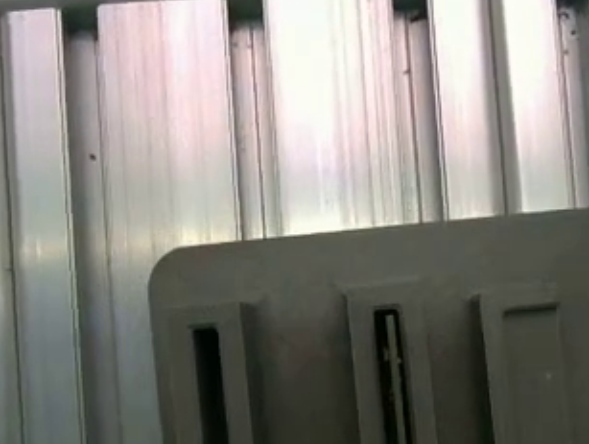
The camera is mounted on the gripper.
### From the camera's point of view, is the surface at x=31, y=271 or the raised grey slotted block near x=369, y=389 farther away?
the surface at x=31, y=271

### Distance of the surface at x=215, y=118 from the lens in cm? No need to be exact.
approx. 19cm

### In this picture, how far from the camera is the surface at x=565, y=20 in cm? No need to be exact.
approx. 19cm

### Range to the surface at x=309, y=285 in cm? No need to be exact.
approx. 17cm

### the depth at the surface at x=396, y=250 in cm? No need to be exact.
approx. 17cm

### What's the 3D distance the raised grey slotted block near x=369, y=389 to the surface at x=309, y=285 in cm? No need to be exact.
approx. 3cm

